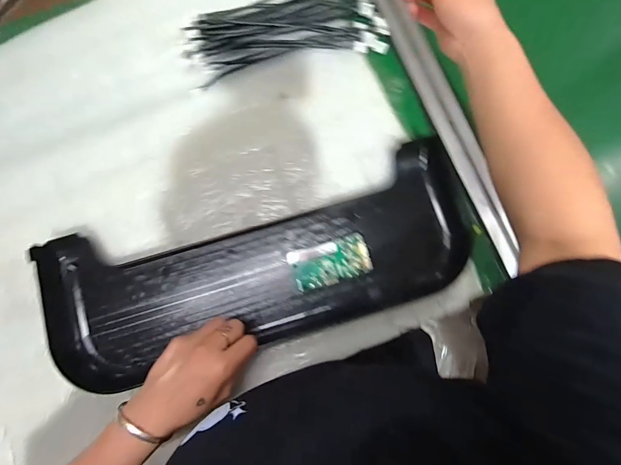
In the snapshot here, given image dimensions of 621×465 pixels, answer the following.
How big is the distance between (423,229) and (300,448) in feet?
0.979

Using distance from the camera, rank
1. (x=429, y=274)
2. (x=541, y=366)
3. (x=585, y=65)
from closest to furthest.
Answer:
(x=541, y=366) < (x=429, y=274) < (x=585, y=65)

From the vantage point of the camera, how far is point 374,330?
407 mm

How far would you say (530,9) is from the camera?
61.4 centimetres

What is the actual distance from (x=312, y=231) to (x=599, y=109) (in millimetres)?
516

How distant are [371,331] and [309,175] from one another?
0.212m

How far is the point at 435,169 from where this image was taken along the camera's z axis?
0.428 meters

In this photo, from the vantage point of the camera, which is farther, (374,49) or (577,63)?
(577,63)

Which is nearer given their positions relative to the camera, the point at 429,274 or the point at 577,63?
the point at 429,274

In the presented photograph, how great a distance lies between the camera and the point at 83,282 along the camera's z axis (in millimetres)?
403

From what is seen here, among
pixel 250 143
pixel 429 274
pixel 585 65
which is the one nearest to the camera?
pixel 429 274

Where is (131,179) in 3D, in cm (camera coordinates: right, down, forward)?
(-23.3, -6.9, 43.0)

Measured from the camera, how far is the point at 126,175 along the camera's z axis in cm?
43.1

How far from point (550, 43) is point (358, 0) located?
0.399 metres

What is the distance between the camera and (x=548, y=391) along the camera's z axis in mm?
285

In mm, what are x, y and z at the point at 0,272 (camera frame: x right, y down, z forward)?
(-379, 49, 404)

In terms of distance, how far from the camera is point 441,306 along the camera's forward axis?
1.305ft

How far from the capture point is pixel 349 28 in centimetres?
45.6

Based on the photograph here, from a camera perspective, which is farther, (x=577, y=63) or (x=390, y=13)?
(x=577, y=63)

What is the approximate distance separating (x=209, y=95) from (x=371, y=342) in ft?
1.257

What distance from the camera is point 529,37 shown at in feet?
2.054

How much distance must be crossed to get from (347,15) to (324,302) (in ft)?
1.281

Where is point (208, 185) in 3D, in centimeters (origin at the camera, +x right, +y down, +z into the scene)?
(-13.2, -6.1, 42.8)
